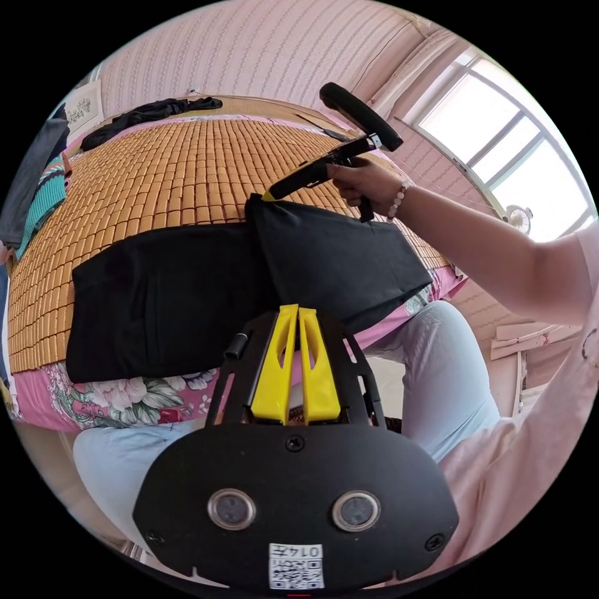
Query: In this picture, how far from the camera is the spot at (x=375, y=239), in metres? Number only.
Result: 0.380
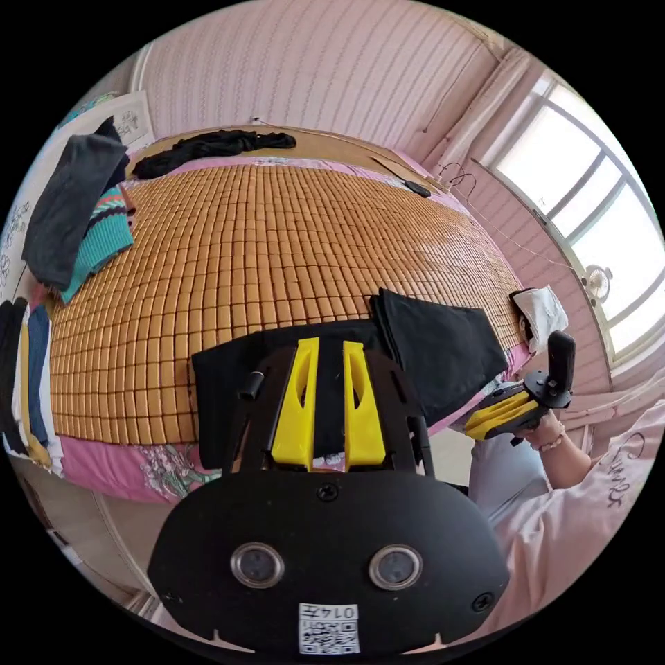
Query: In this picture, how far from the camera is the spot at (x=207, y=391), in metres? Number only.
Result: 0.230
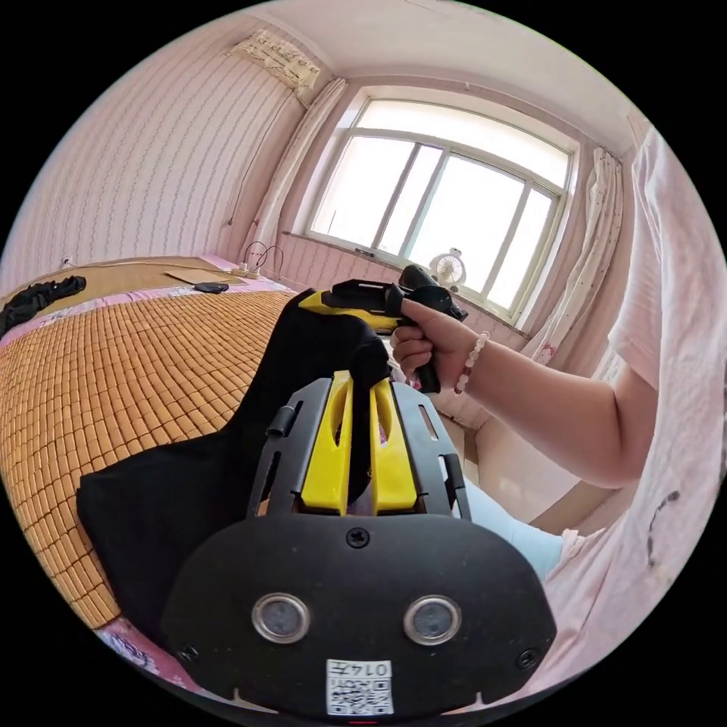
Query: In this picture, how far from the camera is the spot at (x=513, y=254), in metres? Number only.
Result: 1.347
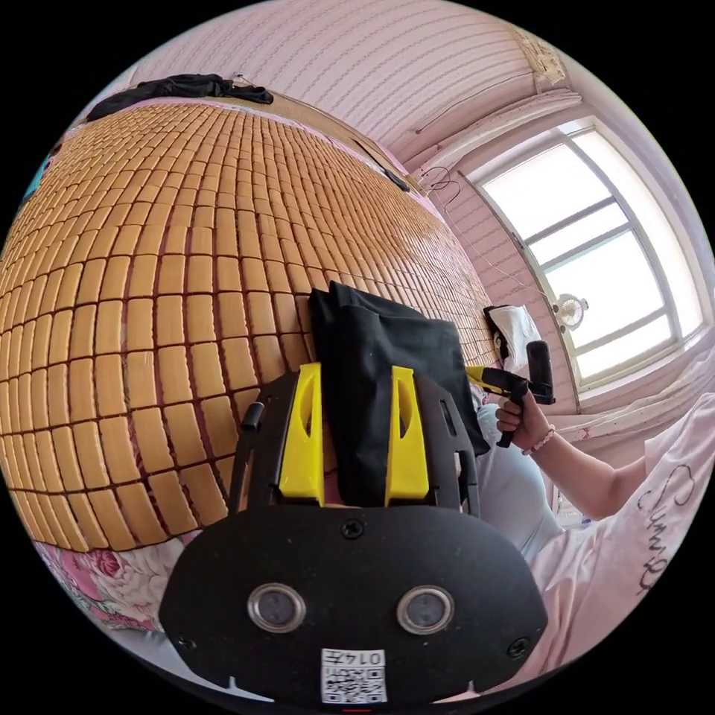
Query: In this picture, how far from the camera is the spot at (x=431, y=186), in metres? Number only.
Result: 1.093
